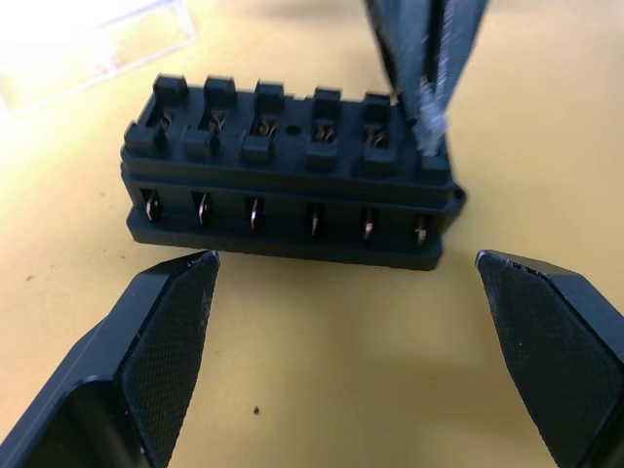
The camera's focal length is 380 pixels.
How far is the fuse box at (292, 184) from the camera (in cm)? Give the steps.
True span ≈ 4.6 cm
Edge pixels: (285, 256), (301, 97)
Span in the image = √((301 − 285)² + (256 − 97)²) = 160 px
Depth = focal length × true span ÷ span in the image = 380 × 4.6 ÷ 160 = 10.9 cm
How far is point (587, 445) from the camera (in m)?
0.06
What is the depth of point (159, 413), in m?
0.07
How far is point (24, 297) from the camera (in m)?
0.11
